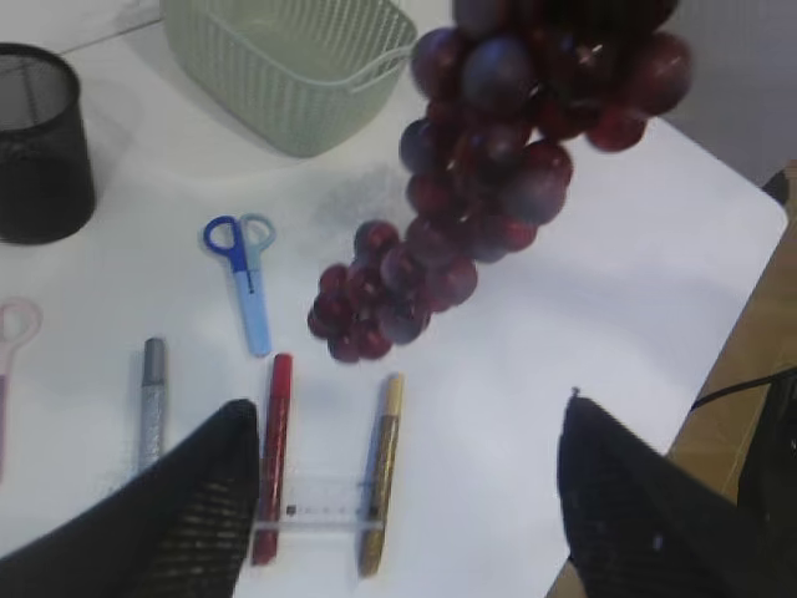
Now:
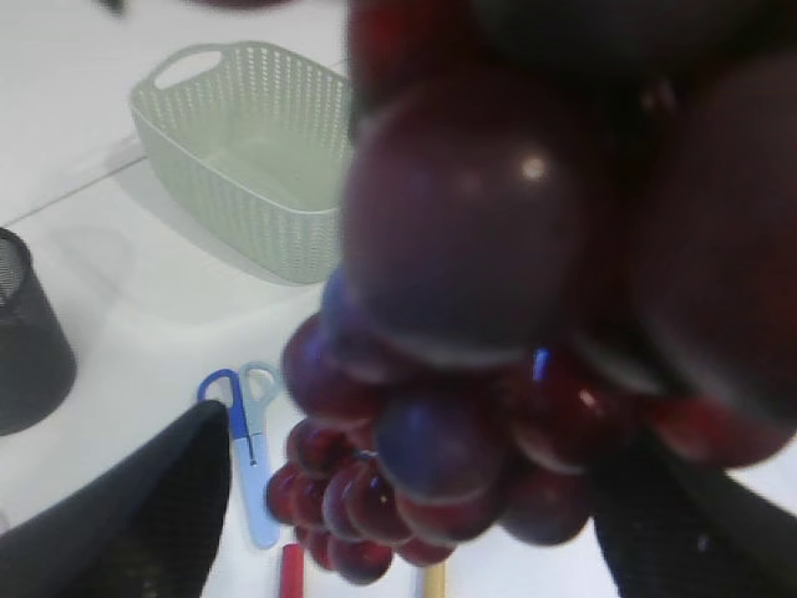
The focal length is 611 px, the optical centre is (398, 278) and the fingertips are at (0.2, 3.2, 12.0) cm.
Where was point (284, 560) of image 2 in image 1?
[275, 366]
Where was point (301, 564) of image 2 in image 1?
[290, 369]
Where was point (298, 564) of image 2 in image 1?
[287, 369]
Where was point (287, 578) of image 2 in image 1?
[277, 379]
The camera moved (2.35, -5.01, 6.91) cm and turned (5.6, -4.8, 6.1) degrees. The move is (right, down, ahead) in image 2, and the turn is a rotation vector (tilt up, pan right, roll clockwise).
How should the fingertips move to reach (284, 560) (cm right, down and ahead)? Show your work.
In image 1: (275, 366)
Lens distortion: small
Without the rotation = (275, 366) rotated by (-5.6, 4.8, -6.1) degrees = (339, 436)
Shift in y = 436 - 560 = -124 px
Pixels from centre = 436 - 278 = 158 px
Depth = (focal length * move down - pixels from centre * move ahead) / shift = (611 * (-5.01) - 158 * 6.91) / (-124) = (-3061.11 - 1091.78) / (-124) = -4152.89 / (-124) = 33.5 cm
Right of the camera ≈ -6.2 cm
Down from the camera ≈ 15.2 cm
Offset = (right, down, depth) - fingertips = (-6.2, 15.2, 33.5) - (0.2, 3.2, 12.0) = (-6.4, 12.0, 21.5) cm
Would closing now pinch that exact spot? no
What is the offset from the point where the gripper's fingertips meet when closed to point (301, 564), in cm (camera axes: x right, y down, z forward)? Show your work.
In image 1: (290, 369)
Lens distortion: small
Without the rotation = (290, 369) rotated by (-5.6, 4.8, -6.1) degrees = (354, 438)
Shift in y = 438 - 564 = -126 px
Pixels from centre = 438 - 278 = 160 px
Depth = (focal length * move down - pixels from centre * move ahead) / shift = (611 * (-5.01) - 160 * 6.91) / (-126) = (-3061.11 - 1105.6) / (-126) = -4166.71 / (-126) = 33.1 cm
Right of the camera ≈ -5.2 cm
Down from the camera ≈ 15.3 cm
Offset = (right, down, depth) - fingertips = (-5.2, 15.3, 33.1) - (0.2, 3.2, 12.0) = (-5.4, 12.1, 21.1) cm
Would closing now pinch that exact spot? no
